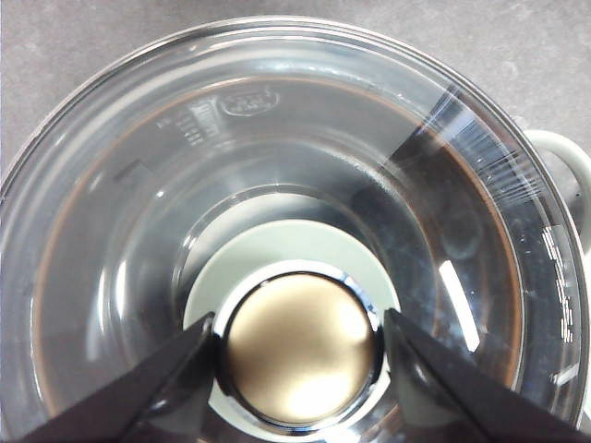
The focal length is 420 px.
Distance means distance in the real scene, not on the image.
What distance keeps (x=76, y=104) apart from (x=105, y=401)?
12.7cm

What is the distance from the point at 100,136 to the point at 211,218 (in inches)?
4.15

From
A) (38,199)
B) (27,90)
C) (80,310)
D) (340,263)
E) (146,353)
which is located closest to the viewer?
(340,263)

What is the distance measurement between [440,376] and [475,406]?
11 mm

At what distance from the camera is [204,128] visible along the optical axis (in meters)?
0.207

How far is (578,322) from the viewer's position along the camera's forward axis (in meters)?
0.174

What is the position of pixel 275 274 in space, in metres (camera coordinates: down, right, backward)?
(0.015, -0.009, -0.113)

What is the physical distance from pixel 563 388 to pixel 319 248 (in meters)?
0.123

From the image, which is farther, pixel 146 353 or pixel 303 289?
pixel 146 353

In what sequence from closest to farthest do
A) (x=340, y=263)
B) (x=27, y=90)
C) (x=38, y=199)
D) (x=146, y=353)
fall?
(x=340, y=263) < (x=38, y=199) < (x=146, y=353) < (x=27, y=90)

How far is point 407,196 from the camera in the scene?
0.262m

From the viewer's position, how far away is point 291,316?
0.111 metres

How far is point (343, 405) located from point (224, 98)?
13.9 cm

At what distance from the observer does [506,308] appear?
199 mm

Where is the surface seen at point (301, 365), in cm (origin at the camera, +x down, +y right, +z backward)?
(3.8, -0.2, -11.1)

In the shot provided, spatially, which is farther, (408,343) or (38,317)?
(38,317)

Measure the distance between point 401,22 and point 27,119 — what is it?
0.937 feet

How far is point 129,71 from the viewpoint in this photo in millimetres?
166

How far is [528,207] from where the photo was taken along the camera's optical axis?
184mm

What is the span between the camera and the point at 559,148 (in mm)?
199

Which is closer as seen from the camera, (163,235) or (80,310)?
(80,310)

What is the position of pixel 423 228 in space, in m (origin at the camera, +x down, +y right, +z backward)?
(0.005, 0.073, -0.263)

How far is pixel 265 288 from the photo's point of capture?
0.367ft
